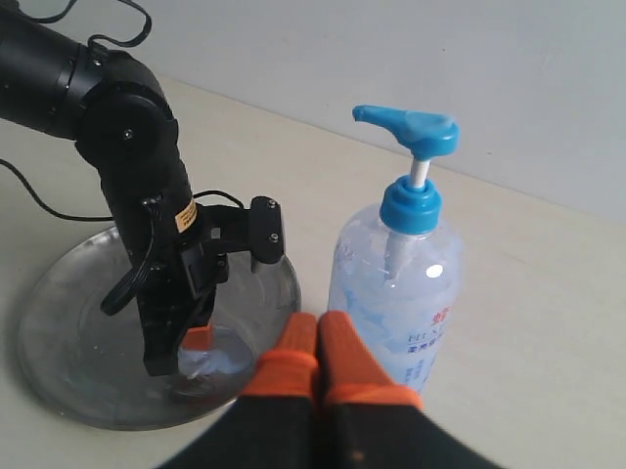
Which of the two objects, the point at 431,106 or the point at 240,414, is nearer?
the point at 240,414

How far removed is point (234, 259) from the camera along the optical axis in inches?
21.27

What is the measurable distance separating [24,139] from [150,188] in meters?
0.499

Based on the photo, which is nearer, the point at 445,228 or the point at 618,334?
the point at 445,228

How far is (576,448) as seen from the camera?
15.67 inches

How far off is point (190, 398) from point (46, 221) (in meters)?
0.298

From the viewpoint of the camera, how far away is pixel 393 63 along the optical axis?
2.147 ft

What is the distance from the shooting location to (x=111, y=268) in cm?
51.9

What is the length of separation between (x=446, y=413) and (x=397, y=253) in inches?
7.77

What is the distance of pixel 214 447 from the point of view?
6.6 cm

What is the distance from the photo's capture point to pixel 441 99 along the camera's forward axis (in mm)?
651

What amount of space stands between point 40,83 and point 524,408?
0.440 m

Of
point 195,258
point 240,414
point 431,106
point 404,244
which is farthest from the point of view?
point 431,106

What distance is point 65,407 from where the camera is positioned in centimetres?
39.3

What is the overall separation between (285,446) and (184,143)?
0.691 m

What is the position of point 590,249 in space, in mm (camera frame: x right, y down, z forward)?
(337, 41, 588)

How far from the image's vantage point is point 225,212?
377 millimetres

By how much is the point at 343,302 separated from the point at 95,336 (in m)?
0.262

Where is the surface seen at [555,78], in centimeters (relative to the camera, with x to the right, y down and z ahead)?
(28.4, -16.0, 56.8)

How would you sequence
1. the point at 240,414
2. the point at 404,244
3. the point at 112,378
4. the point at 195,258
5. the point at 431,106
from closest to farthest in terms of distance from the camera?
1. the point at 240,414
2. the point at 404,244
3. the point at 195,258
4. the point at 112,378
5. the point at 431,106

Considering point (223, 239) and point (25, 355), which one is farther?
point (25, 355)

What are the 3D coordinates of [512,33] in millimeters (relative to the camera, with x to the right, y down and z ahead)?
(232, -211, 563)

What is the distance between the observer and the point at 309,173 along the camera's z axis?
0.678 meters
